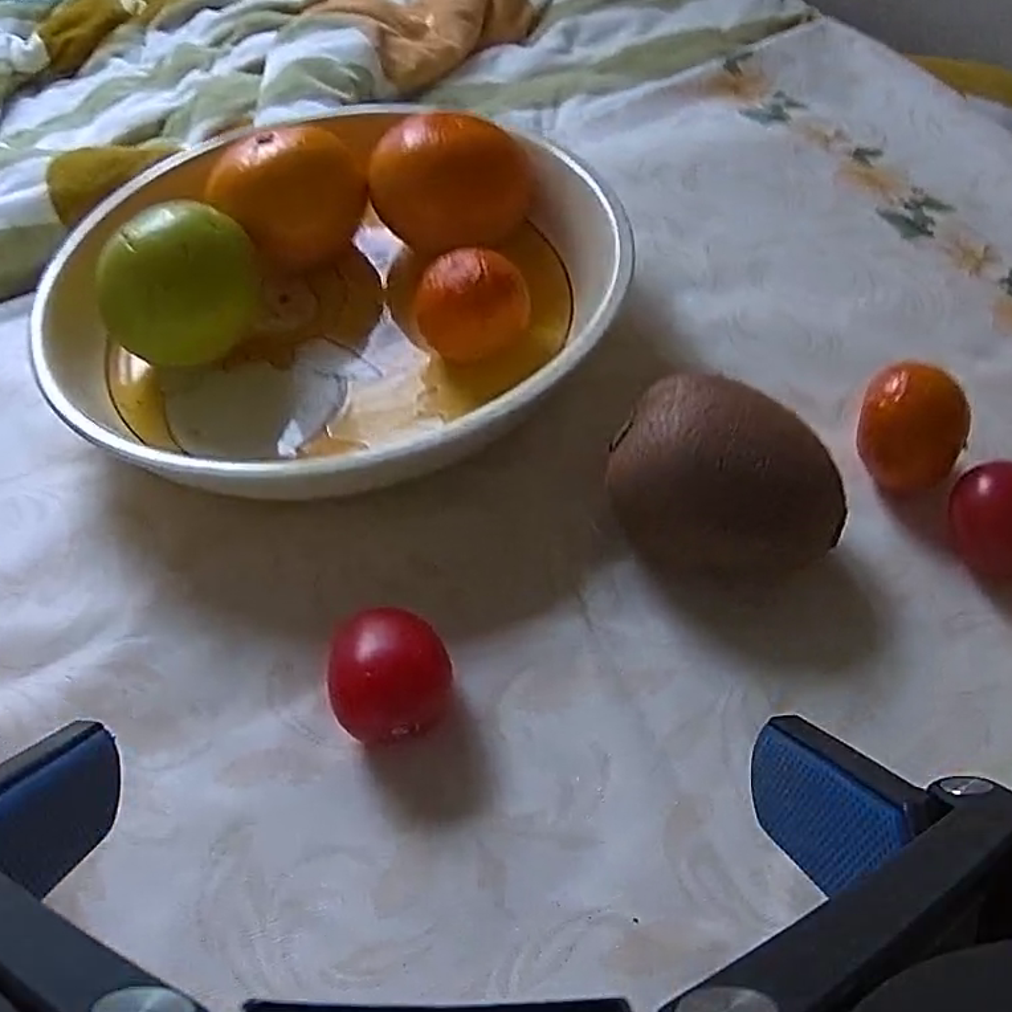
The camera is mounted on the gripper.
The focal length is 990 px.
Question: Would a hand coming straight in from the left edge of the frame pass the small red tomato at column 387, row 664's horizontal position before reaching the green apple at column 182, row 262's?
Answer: no

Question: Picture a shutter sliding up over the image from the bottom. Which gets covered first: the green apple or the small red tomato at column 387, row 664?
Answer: the small red tomato

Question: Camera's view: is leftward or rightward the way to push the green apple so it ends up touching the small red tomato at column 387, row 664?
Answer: rightward

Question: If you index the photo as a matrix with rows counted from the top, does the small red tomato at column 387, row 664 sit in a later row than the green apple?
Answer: yes

